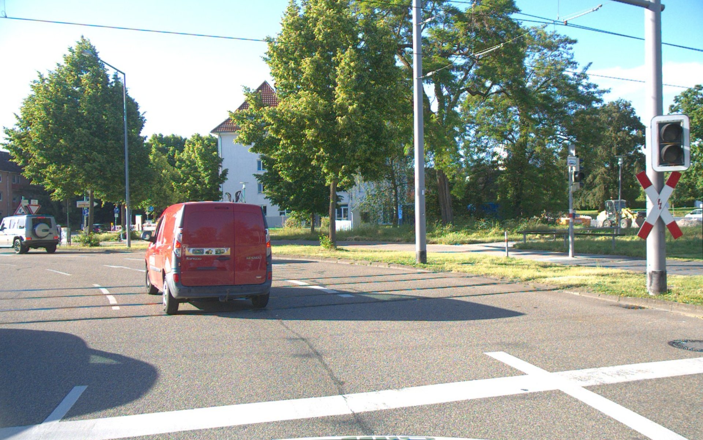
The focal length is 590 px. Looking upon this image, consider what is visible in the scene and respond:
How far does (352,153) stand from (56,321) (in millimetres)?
15160

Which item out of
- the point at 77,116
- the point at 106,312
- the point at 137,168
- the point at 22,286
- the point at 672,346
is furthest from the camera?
the point at 137,168

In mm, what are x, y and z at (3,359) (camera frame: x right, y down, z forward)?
(-3857, 1487, 6450)

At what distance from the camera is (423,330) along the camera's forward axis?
8011 mm

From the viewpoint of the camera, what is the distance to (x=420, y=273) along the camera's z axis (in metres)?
16.1

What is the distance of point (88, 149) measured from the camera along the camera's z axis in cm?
3402

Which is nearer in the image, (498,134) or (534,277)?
(534,277)

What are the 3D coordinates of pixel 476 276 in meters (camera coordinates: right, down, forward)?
(3.06, 1.47, 15.09)

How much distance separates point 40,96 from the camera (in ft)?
118

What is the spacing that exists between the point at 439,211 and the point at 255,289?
33.8m

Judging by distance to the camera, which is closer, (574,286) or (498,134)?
(574,286)

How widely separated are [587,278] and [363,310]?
6.64 metres

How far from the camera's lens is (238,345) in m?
7.12

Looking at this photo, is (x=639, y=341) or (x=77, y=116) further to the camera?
(x=77, y=116)

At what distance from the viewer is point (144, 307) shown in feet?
34.0

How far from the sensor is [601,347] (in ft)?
22.6

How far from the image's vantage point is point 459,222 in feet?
125

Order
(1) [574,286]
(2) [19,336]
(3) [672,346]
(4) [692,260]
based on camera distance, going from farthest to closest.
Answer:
1. (4) [692,260]
2. (1) [574,286]
3. (2) [19,336]
4. (3) [672,346]

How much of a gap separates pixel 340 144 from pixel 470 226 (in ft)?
34.2

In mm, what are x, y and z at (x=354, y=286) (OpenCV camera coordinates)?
(-48, 1504, 13347)

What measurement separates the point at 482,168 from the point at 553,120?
20.3ft

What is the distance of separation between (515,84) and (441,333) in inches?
1143

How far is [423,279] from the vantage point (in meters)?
14.5
